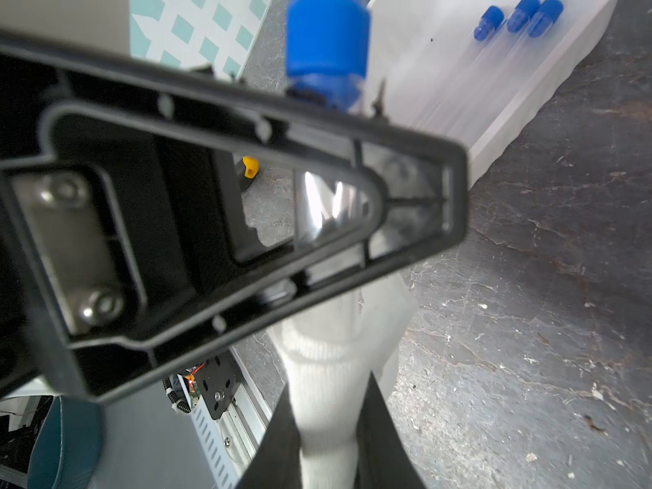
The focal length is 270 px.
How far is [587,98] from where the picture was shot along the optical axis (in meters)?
0.189

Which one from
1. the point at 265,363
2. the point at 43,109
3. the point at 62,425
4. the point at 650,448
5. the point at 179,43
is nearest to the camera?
the point at 43,109

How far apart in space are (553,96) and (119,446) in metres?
0.795

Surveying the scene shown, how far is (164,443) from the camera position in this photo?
438 mm

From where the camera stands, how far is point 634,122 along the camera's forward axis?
173 millimetres

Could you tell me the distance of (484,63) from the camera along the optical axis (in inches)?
9.08

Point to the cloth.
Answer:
(335, 351)

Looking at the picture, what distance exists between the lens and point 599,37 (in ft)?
0.599

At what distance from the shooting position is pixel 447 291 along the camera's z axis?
225 millimetres

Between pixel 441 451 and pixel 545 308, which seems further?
pixel 441 451

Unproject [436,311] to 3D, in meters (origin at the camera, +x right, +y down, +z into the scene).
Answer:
(0.092, 0.051, 0.227)

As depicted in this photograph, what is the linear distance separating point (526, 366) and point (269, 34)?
54.4cm

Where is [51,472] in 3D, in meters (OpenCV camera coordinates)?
(-0.590, 0.456, 0.600)

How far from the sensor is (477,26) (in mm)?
233

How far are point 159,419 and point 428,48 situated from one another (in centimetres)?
61.7

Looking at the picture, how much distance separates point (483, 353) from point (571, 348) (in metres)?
0.051

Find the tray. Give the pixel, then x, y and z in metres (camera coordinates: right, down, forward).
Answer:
(533, 109), at (0.146, -0.088, 0.189)

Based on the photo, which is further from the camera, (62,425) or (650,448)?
(62,425)

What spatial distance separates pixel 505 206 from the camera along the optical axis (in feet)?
0.687
